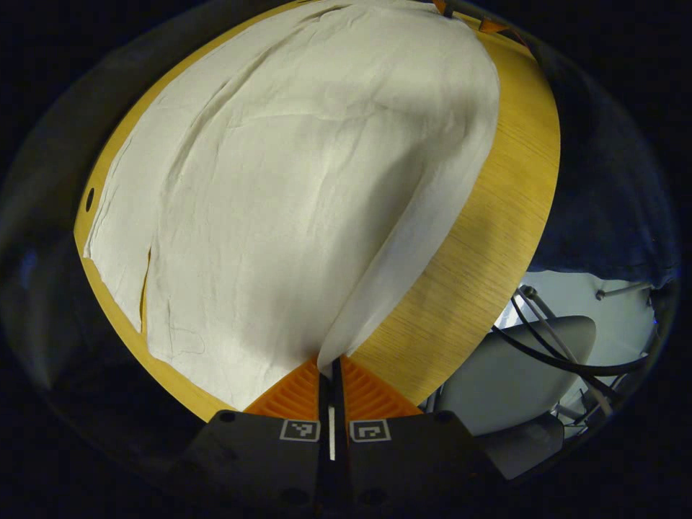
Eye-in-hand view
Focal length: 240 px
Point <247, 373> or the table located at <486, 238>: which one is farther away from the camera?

Point <247, 373>

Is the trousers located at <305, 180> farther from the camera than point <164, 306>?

No

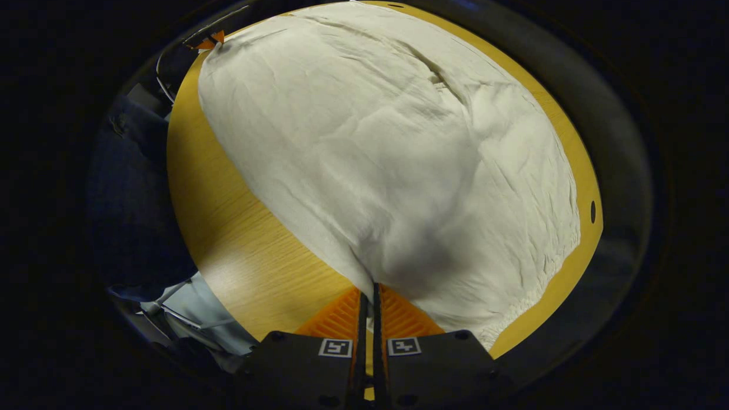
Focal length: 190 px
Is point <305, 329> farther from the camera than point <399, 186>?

No

